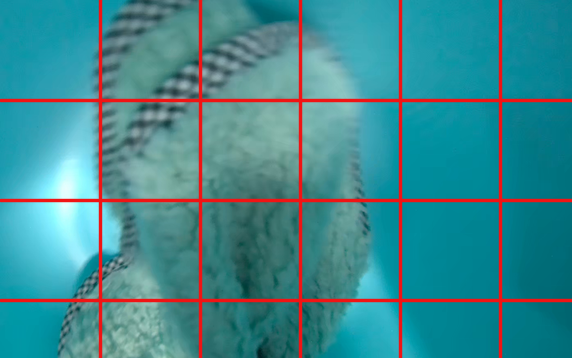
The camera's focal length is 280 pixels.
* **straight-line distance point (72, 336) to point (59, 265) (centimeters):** 3.3
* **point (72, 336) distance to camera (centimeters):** 9.5
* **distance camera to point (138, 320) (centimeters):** 9.3
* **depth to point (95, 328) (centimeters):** 9.2
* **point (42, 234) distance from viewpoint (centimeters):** 10.7
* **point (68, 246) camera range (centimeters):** 11.3
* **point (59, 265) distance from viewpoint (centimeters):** 11.1
